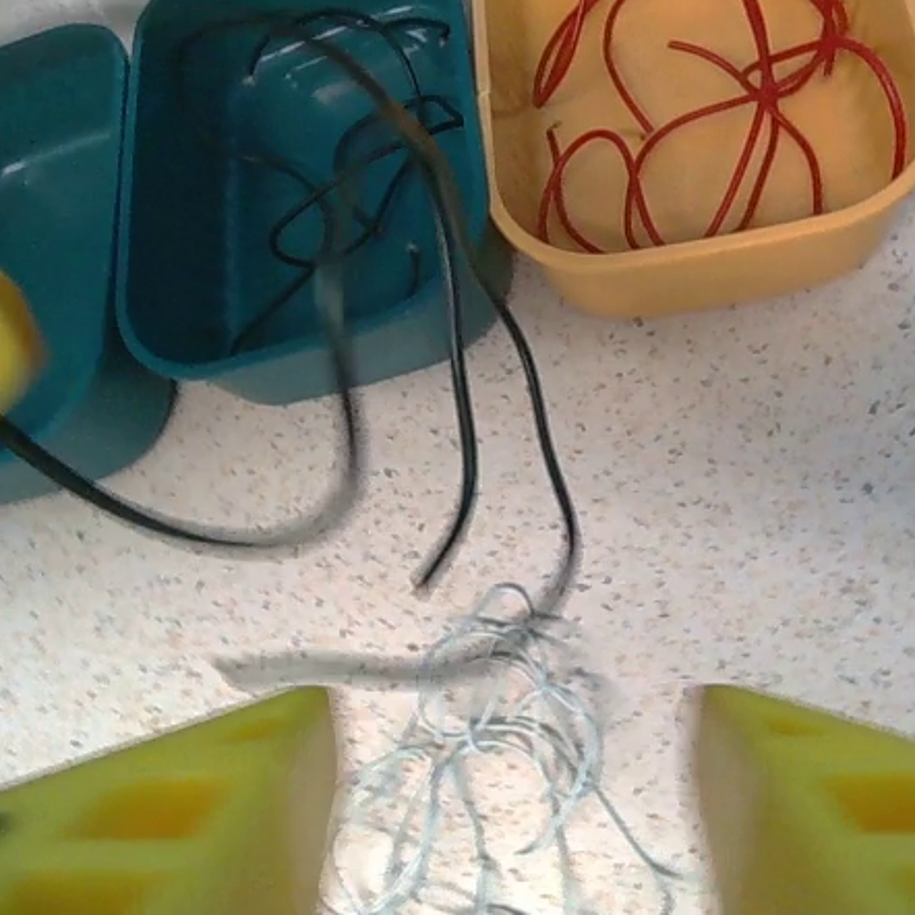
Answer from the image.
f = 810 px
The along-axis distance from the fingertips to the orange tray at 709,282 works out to 22 centimetres.
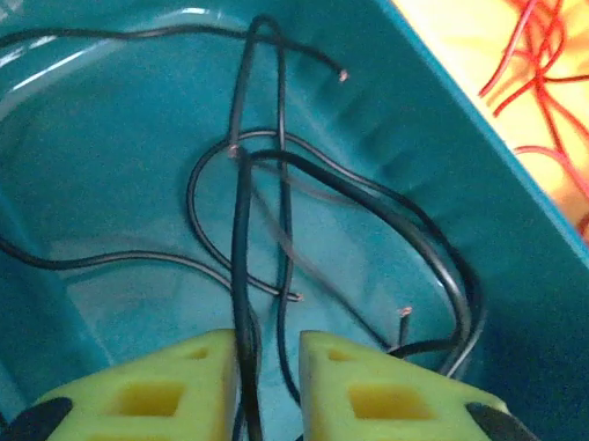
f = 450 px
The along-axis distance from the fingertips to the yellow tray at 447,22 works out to 21 centimetres.
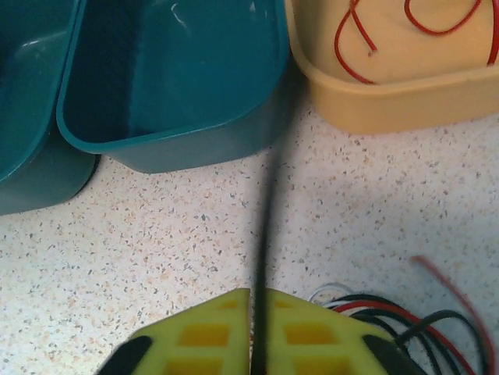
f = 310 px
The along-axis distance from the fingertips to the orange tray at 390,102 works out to 10 centimetres.
